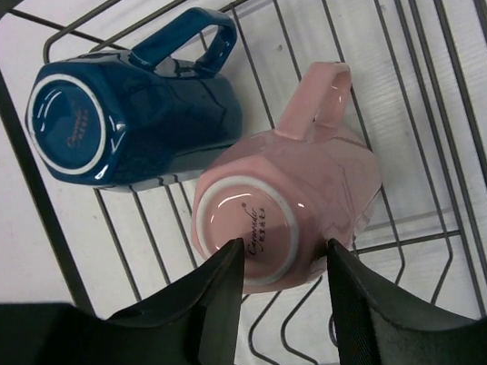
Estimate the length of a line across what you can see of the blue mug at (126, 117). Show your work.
Physical span ≈ 12.3 cm
Edges: (38, 152), (226, 79)
Span in pixels = √((226 - 38)² + (152 - 79)²) = 202 px
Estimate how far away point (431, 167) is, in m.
0.247
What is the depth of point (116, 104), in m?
0.160
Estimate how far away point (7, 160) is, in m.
0.380
